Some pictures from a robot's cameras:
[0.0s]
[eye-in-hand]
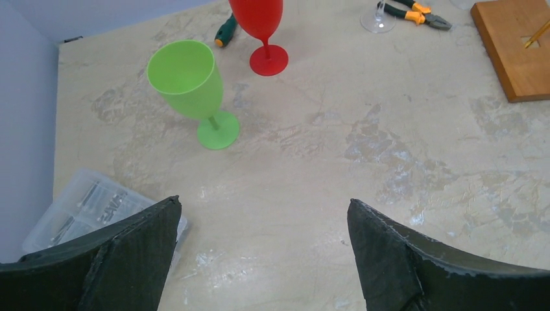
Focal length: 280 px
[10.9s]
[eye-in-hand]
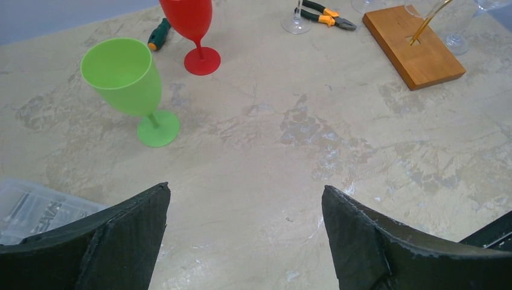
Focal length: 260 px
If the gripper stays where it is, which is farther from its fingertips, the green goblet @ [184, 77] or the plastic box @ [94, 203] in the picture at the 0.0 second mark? The plastic box
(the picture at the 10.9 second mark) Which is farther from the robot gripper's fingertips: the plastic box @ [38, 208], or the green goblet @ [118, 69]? The plastic box
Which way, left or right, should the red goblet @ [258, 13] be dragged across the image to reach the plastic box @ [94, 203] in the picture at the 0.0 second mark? Left
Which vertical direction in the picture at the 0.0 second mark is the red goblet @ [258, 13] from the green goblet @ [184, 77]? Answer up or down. Up
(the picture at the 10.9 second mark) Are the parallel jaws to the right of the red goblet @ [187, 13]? Yes
